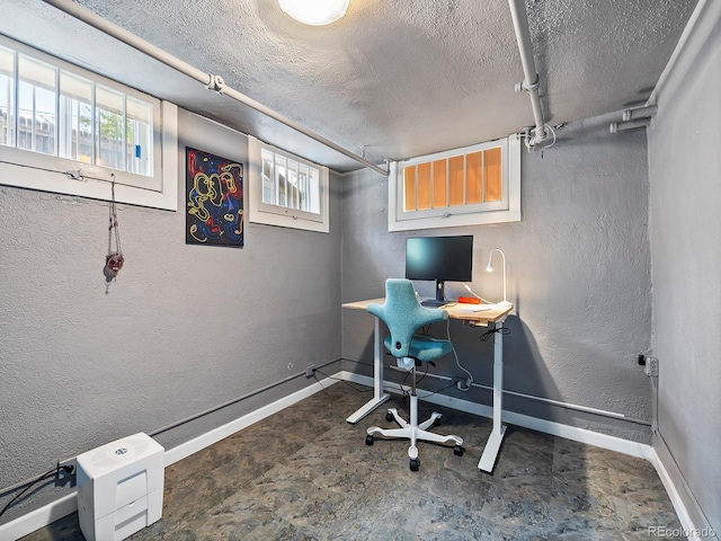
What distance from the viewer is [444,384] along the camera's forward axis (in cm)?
289

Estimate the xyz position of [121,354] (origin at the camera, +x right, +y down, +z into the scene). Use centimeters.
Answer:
(-141, 49, 185)

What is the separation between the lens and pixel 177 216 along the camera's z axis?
2.12 meters

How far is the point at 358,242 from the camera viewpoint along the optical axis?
3.43 meters

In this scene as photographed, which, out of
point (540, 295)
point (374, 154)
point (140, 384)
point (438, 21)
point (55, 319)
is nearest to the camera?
point (438, 21)

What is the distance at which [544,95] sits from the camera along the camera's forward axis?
194 cm

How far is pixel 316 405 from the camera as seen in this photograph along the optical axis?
9.49 feet

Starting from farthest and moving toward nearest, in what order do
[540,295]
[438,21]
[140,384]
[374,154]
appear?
[374,154]
[540,295]
[140,384]
[438,21]

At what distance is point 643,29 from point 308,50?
4.99 feet

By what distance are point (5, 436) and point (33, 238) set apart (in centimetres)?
94

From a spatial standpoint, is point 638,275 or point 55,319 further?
point 638,275

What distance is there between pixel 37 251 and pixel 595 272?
3.35m

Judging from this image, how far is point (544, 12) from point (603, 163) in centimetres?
135

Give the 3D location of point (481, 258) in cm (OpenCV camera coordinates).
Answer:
(104, -10, 271)

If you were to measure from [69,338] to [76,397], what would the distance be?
12.5 inches

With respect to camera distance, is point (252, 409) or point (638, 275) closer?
point (638, 275)

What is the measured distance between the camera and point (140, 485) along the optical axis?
5.02 ft

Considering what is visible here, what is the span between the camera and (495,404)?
2289 mm

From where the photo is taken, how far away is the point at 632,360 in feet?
7.01

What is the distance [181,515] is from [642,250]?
125 inches

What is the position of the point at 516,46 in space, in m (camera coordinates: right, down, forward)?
(0.76, -1.08, 1.53)

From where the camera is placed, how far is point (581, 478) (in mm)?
1882

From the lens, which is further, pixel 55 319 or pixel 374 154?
pixel 374 154
